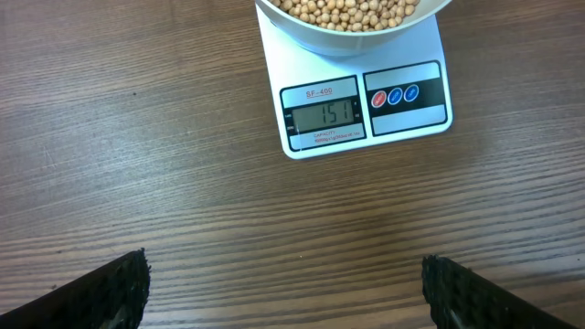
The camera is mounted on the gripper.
Input: What is the full left/right, up/down, forward/back move of the jaws toward the scale @ 360,109? Report lengths in mm.
Output: 58mm right, 3mm up and 182mm forward, gripper frame.
